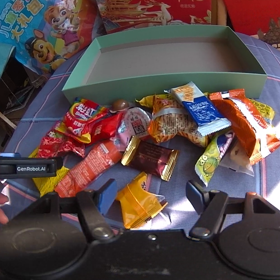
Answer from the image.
[request] I'd like the distance from the camera to the small orange packet seen at column 137, row 203.
[reply] That's 7.5 inches.
[request] Can you tell if the brown gold-edged packet seen at column 151, row 159 is closer to the camera than the orange bag seen at column 245, row 126?
[reply] no
[request] What's the z-distance of the empty mint-green box seen at column 167, row 83 from the camera?
[reply] Approximately 10.4 inches.
[request] Tell me how far into the scene the blue packet seen at column 201, row 108 sits, measured from the camera.
[reply] 8.2 inches.
[request] Identify the one closer to the camera: the point at column 130, row 143 or the point at column 89, row 208.
[reply] The point at column 89, row 208 is closest.
[request] I'm trying to figure out if the point at column 166, row 96 or the point at column 126, row 70 is closer to the camera. Which?
[reply] The point at column 166, row 96, it seems.
[request] the depth at the point at column 183, row 76?
[reply] Approximately 9.7 inches.
